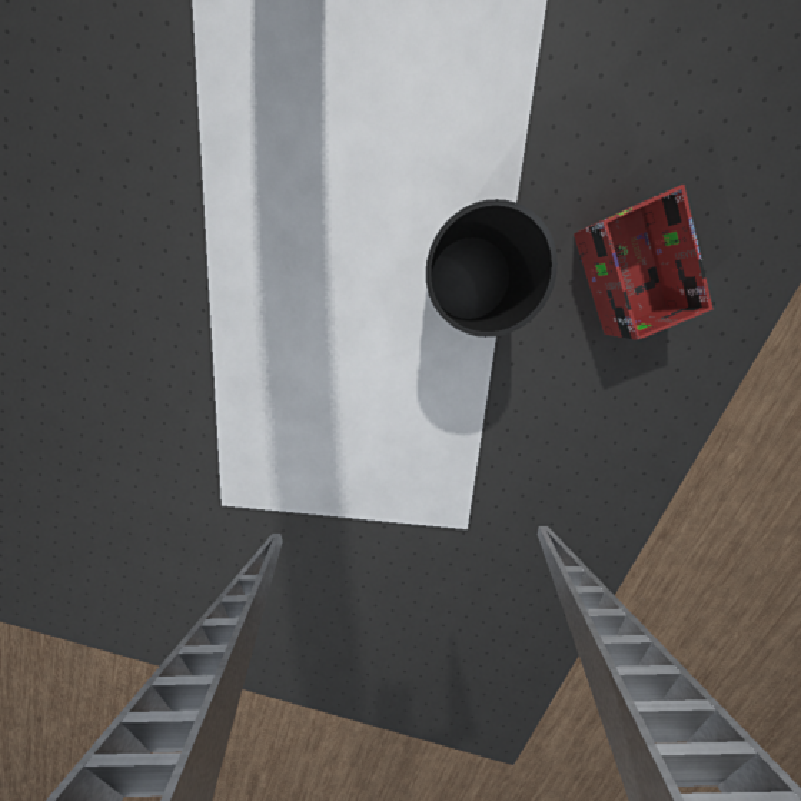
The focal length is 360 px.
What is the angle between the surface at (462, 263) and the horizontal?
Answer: 0°
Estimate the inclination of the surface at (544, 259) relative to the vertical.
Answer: 1°
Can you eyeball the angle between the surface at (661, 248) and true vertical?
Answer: 0°
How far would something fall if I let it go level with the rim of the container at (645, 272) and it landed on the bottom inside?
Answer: 2.1 inches
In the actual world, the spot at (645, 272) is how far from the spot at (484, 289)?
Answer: 5.9 inches
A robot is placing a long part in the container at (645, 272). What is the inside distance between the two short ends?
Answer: 3.7 inches
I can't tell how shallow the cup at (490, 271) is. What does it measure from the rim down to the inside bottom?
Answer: 4.0 inches
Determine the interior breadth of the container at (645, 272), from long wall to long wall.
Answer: 2.2 inches
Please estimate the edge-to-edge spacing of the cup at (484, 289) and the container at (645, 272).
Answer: 2.3 inches
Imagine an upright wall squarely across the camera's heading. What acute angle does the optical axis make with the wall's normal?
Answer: 74°
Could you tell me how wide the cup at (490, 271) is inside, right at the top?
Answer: 3.2 inches
